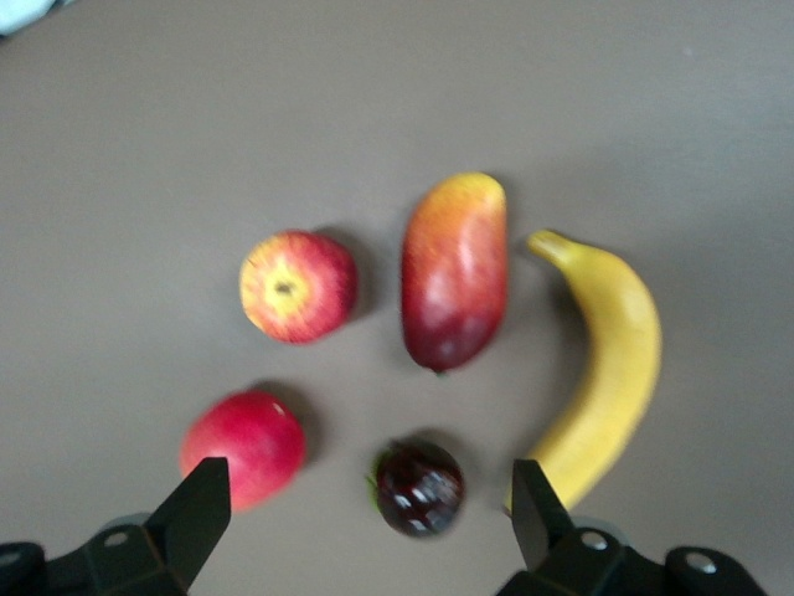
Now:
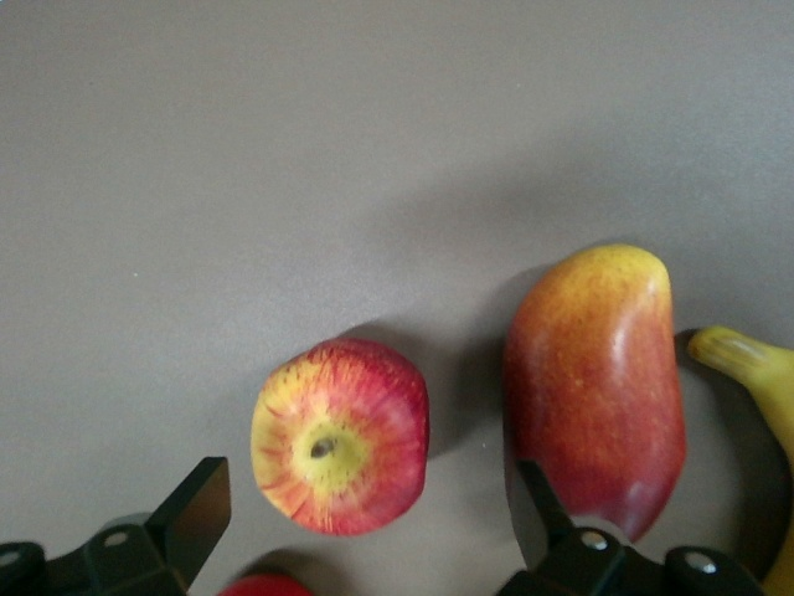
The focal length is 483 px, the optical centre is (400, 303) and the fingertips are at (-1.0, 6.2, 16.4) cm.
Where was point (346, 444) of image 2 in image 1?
[296, 286]
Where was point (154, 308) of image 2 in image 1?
[181, 214]
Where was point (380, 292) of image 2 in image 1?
[331, 205]
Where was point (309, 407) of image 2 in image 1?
[274, 262]
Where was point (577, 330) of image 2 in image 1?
[437, 223]
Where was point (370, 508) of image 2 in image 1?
[310, 324]
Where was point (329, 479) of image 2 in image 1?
[286, 306]
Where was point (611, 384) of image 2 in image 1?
[454, 255]
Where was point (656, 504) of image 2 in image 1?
[485, 332]
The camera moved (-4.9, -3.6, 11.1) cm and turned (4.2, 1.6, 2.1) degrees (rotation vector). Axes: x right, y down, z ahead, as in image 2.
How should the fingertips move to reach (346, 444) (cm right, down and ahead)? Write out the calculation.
Match in image 1: (296, 286)
Lens distortion: small
Corrected for the turn = (296, 286) rotated by (-4.2, -1.6, -2.1) degrees = (282, 326)
Disparity in y = 326 - 444 = -118 px
Pixels from centre = 326 - 303 = 23 px
Depth = (focal length * move down - pixels from centre * move ahead) / disparity = (483 * (-3.6) - 23 * 11.1) / (-118) = (-1738.8 - 255.3) / (-118) = -1994.1 / (-118) = 16.9 cm
Right of the camera = (x - centre x) * depth / focal length = (346 - 400) * 16.9 / 483 = -1.9 cm
Down from the camera = (y - centre y) * depth / focal length = (444 - 303) * 16.9 / 483 = 4.9 cm
Offset = (right, down, depth) - fingertips = (-1.9, 4.9, 16.9) - (-1.0, 6.2, 16.4) = (-0.9, -1.3, 0.5) cm
Between the fingers? maybe
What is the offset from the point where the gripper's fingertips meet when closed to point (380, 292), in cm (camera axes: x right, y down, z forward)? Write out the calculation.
Match in image 1: (331, 205)
Lens distortion: small
Corrected for the turn = (331, 205) rotated by (-4.2, -1.6, -2.1) degrees = (315, 244)
Disparity in x = 315 - 380 = -65 px
Pixels from centre = 315 - 400 = -85 px
Depth = (focal length * move right - pixels from centre * move ahead) / disparity = (483 * (-4.9) - (-85) * 11.1) / (-65) = (-2366.7 - (-943.5)) / (-65) = -1423.2 / (-65) = 21.9 cm
Right of the camera = (x - centre x) * depth / focal length = (380 - 400) * 21.9 / 483 = -0.9 cm
Down from the camera = (y - centre y) * depth / focal length = (292 - 303) * 21.9 / 483 = -0.5 cm
Offset = (right, down, depth) - fingertips = (-0.9, -0.5, 21.9) - (-1.0, 6.2, 16.4) = (0.1, -6.7, 5.5) cm
Between the fingers? no
